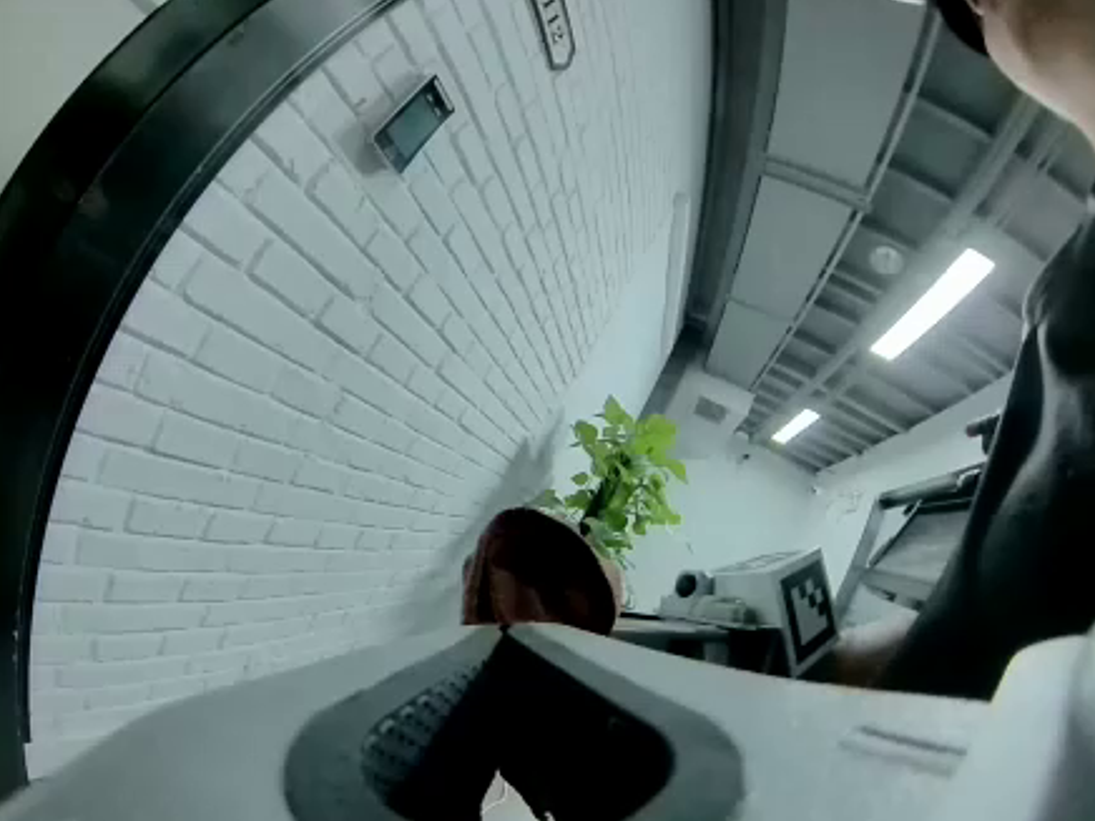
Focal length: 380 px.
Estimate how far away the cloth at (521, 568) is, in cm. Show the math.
True size ≈ 6.5 cm
Edge pixels: (466, 565), (606, 573)
Size in pixels = sqrt((606 - 466)^2 + (573 - 565)^2) = 140 px
Distance = focal length * true size / size in pixels = 380 * 6.5 / 140 = 17.6 cm
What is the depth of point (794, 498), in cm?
451.5
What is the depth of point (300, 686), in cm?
6.8
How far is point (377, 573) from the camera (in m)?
0.96
